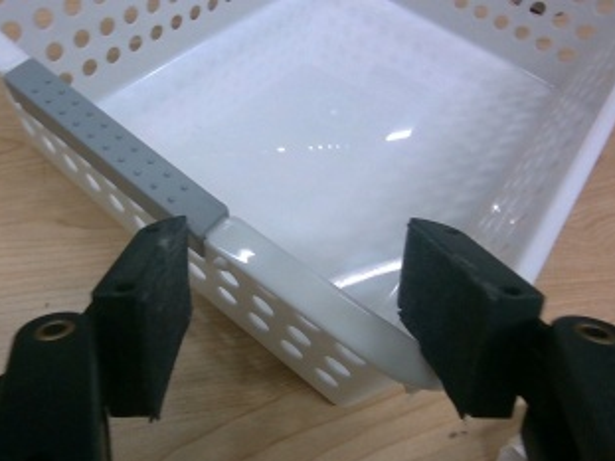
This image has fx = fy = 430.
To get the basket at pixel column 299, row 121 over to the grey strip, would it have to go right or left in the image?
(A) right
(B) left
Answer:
B
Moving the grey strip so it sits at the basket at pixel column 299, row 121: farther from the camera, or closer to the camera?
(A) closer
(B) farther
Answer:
B
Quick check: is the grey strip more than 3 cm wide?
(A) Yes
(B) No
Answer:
B
